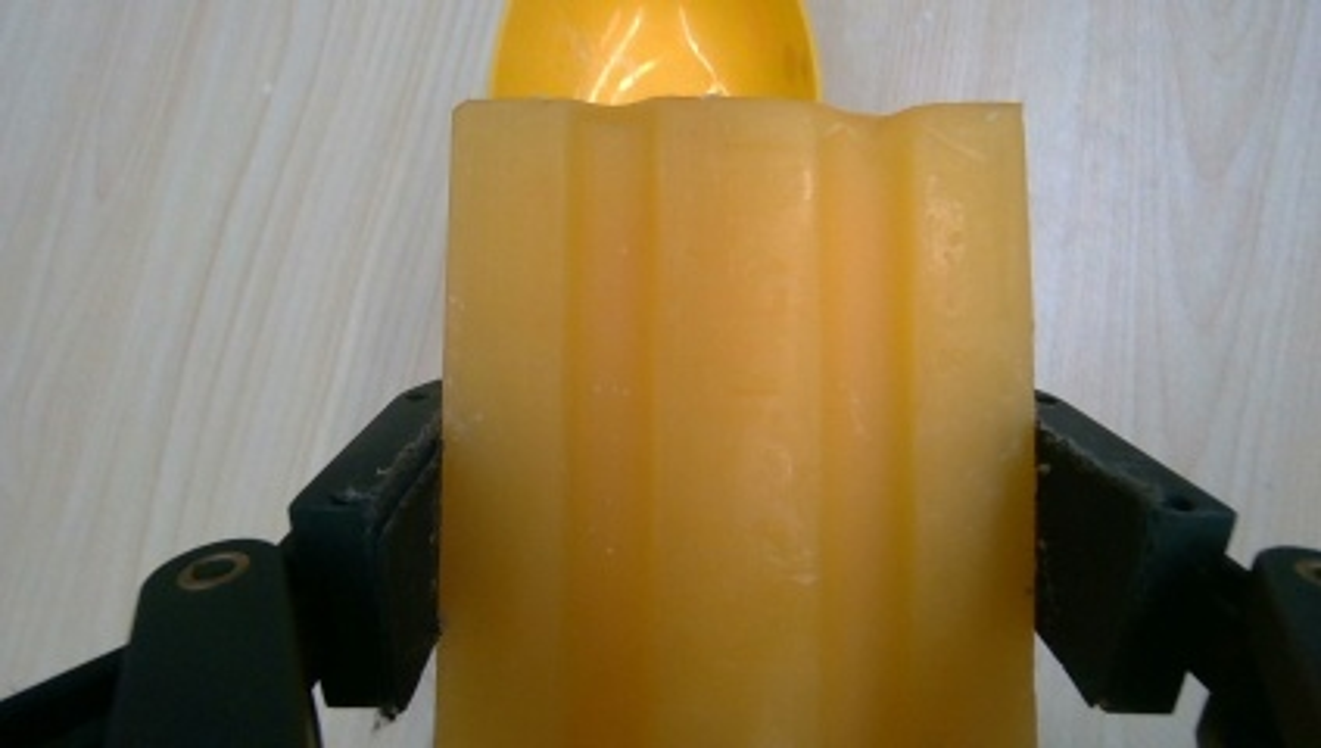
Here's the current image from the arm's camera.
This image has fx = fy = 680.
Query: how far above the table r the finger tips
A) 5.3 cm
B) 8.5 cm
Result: B
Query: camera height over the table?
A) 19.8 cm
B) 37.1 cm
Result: A
